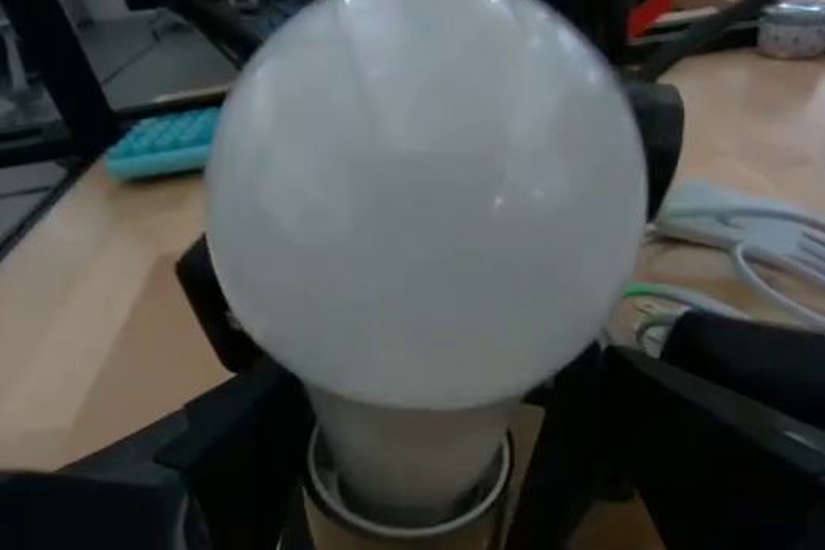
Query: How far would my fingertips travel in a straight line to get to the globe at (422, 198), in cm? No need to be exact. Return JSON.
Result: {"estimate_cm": 6}
